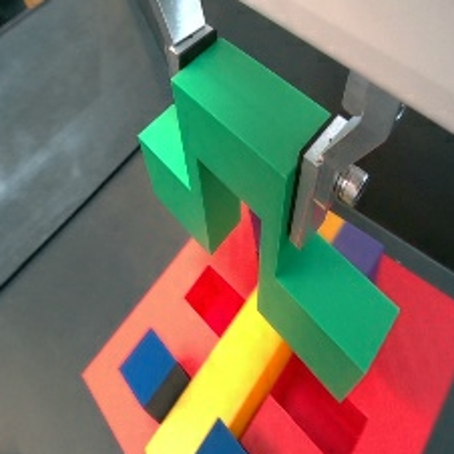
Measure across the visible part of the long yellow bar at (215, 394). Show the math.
Physical size ≈ 4.8 cm
Endpoints: (193, 379), (251, 419)
Apparent size = √((251 − 193)² + (419 − 379)²) = 70 px
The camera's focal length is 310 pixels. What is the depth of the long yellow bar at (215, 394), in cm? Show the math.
Depth = focal length × physical size ÷ apparent size = 310 × 4.8 ÷ 70 = 21.3 cm
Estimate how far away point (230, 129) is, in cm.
12.3
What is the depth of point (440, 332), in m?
0.231
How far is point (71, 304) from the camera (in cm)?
38.3
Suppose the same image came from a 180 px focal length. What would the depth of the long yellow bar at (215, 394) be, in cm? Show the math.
Depth = focal length × physical size ÷ apparent size = 180 × 4.8 ÷ 70 = 12.3 cm
